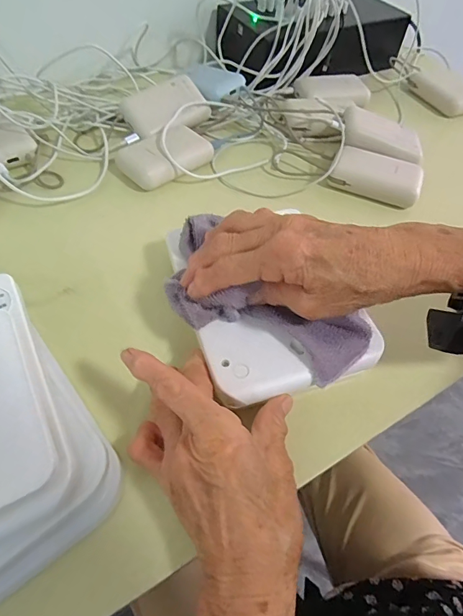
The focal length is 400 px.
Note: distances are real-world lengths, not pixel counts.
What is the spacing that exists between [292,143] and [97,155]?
238 millimetres

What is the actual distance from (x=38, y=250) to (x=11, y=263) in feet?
0.087

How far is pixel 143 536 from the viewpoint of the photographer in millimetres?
248

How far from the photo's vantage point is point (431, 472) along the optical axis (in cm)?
101.0

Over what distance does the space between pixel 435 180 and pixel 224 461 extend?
1.948 feet

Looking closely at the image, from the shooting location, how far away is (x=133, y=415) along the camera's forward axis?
0.949 ft

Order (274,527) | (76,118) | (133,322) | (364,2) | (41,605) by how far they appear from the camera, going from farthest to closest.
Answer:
(364,2) > (76,118) > (133,322) > (41,605) > (274,527)

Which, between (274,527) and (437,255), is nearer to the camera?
(274,527)

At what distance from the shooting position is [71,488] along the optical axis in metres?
0.219

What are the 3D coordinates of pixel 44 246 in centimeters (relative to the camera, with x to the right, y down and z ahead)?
(-18.1, -6.0, 38.5)

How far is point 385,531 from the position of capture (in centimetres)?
51.1

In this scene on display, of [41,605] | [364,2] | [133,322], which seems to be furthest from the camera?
[364,2]

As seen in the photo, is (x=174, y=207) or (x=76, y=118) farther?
(x=76, y=118)

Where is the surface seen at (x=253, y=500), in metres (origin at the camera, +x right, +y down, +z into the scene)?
(0.012, 0.103, 0.211)

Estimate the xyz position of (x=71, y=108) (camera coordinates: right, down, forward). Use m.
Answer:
(-0.207, -0.259, 0.516)

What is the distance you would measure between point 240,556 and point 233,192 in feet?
1.186

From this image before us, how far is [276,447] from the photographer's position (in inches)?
9.64

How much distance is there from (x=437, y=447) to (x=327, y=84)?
930 mm

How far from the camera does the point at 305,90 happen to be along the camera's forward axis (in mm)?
568

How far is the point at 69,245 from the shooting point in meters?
0.390

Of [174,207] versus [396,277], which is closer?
[396,277]

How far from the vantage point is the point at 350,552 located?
1.601 feet

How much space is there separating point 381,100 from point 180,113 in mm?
332
